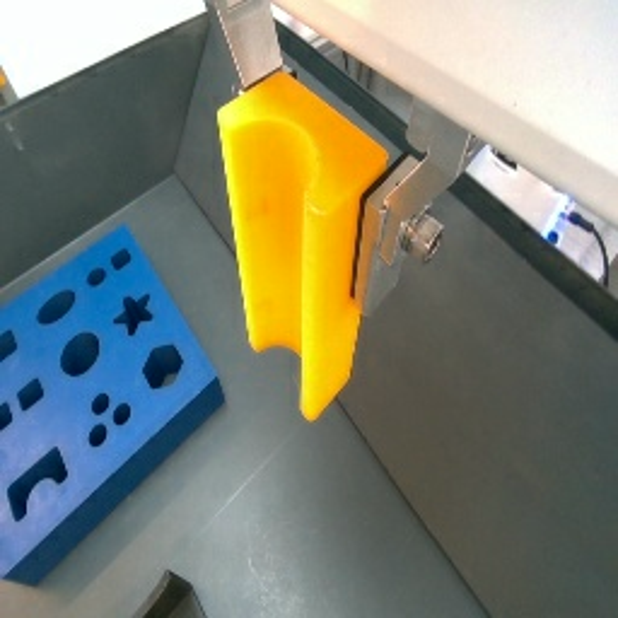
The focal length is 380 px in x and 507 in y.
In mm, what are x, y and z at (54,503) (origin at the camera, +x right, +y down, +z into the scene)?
(-233, 137, 351)

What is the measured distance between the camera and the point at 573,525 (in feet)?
1.00

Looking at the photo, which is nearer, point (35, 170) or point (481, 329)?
point (481, 329)

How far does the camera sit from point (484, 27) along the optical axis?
64 mm

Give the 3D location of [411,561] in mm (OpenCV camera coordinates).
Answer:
(109, 188, 371)

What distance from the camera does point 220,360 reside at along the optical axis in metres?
0.47

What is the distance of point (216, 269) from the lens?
0.53 metres

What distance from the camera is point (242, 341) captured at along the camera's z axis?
48.2 cm

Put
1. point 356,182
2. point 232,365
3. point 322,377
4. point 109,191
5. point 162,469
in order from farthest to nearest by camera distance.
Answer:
1. point 109,191
2. point 232,365
3. point 162,469
4. point 322,377
5. point 356,182

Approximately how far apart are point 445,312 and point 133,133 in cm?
47.6

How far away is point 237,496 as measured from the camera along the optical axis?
0.40 metres

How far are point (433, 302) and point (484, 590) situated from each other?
206 mm

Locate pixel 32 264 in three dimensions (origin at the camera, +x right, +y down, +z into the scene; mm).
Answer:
(-387, -48, 536)

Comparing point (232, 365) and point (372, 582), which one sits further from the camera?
point (232, 365)

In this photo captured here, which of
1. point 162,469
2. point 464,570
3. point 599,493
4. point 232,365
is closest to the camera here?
point 599,493

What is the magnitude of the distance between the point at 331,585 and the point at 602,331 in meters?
0.29

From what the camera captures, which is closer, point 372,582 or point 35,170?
point 372,582

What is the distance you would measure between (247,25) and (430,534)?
38.6 centimetres

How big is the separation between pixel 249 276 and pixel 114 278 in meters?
0.38

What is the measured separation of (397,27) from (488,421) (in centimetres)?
32.9

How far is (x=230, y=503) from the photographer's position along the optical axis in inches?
15.63

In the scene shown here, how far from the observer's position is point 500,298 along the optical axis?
1.096ft

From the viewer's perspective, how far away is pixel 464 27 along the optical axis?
0.219 ft
